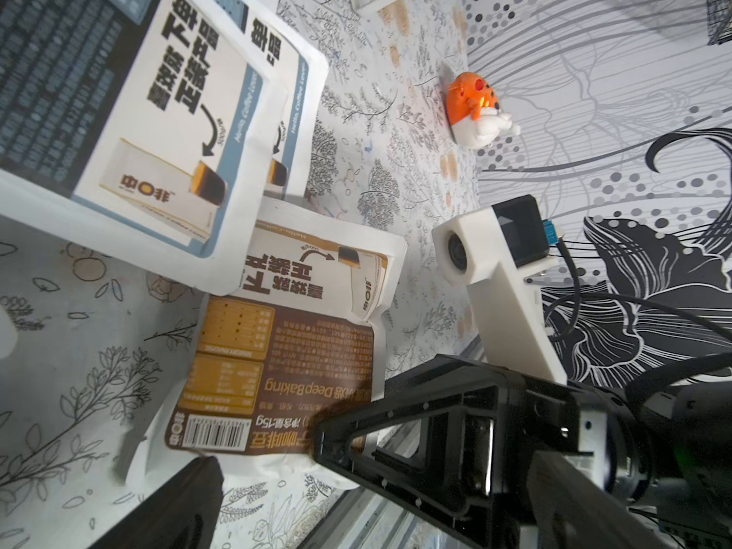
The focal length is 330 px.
The actual distance between pixel (558, 514) and pixel (319, 415) is close to 9.4 cm.
Pixel (661, 252) lies at roughly 52.0 cm from the camera.
Pixel (558, 514) is at a depth of 6.9 cm.
The estimated depth of pixel (319, 415) from the camera is 14.0 cm.
As the crow flies, pixel (15, 225) to pixel (649, 276) is 71.3 cm.
Pixel (649, 276) has a depth from the camera of 53.0 cm.
distance from pixel (661, 252) to pixel (576, 435) is roughly 57.1 cm
